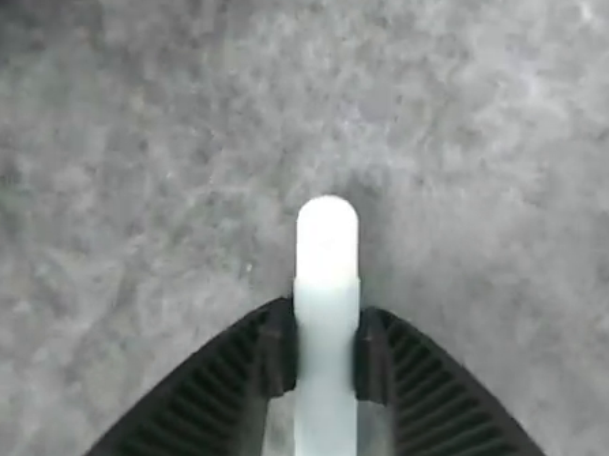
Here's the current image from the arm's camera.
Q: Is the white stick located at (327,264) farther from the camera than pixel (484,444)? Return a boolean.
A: true
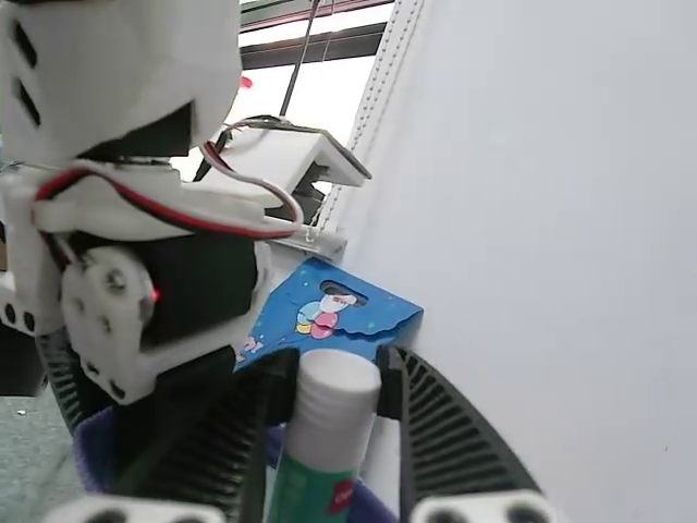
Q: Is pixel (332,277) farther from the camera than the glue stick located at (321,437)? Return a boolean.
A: true
